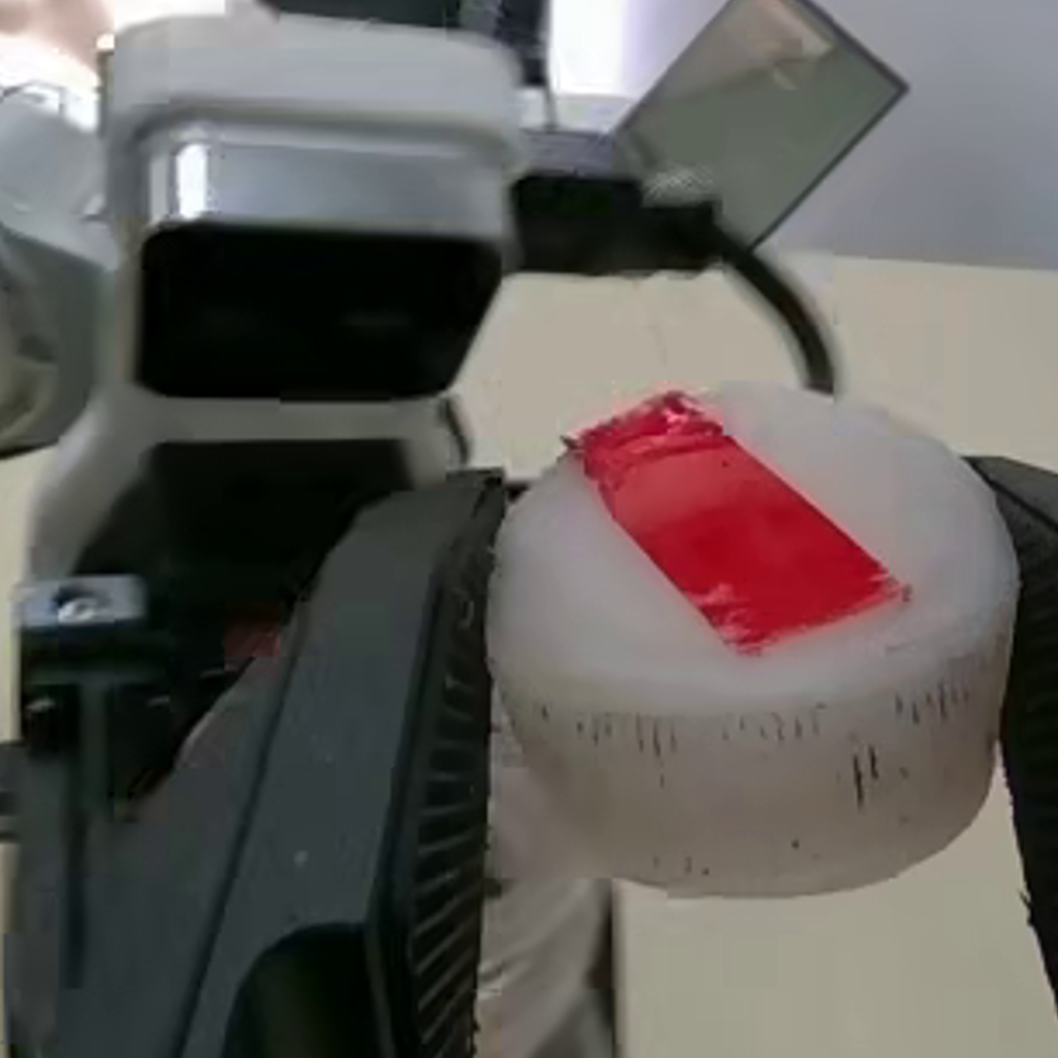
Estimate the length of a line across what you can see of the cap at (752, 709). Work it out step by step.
Physical size: about 3.5 cm
Edge pixels: (752, 388), (752, 897)
Apparent size = 897 - 388 = 509 px
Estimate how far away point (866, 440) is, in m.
0.10
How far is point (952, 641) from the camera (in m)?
0.08
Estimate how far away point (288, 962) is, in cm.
5.9
